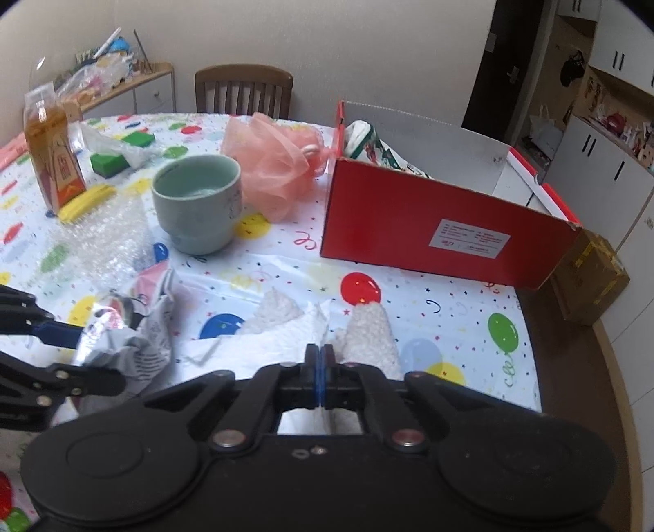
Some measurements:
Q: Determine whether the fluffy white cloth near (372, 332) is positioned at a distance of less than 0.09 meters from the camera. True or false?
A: False.
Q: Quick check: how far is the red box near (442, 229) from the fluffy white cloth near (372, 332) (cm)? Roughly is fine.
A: 12 centimeters.
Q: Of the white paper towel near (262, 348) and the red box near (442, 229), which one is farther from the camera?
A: The red box.
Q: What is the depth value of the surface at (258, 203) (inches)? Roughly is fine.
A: 13 inches.
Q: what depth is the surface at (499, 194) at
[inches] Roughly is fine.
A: 16 inches.
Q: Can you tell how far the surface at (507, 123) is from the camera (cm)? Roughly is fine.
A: 232 centimeters.
